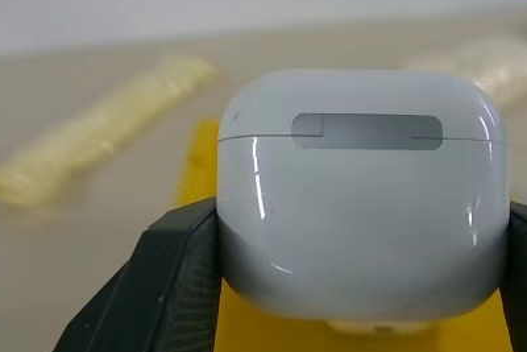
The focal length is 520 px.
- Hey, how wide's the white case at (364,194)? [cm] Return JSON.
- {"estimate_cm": 5.0}
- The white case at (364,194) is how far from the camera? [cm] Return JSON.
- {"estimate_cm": 8.6}
